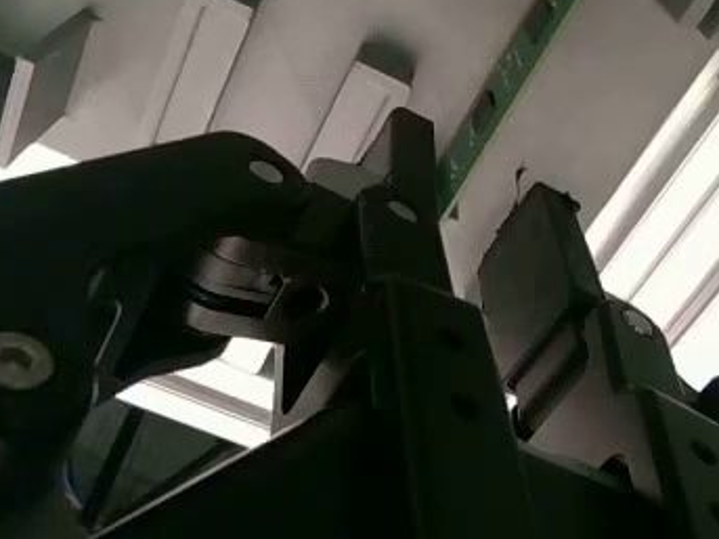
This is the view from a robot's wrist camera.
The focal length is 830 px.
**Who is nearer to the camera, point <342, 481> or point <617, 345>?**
point <342, 481>

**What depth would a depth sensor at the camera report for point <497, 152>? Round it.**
roughly 0.25 m

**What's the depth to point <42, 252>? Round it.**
roughly 0.08 m

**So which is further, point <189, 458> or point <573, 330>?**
point <189, 458>

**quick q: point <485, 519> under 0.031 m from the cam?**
no

